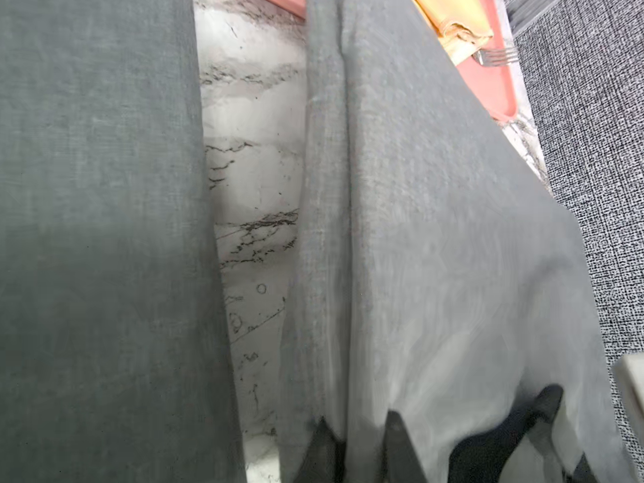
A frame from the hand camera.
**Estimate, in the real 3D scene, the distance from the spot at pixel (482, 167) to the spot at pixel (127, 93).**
17.8 cm.

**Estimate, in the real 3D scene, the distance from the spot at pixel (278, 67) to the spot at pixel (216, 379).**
18.7 cm.

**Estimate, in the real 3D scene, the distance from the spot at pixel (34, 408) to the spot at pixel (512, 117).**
47.5 cm.

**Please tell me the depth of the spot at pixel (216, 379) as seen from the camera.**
14.3 cm.

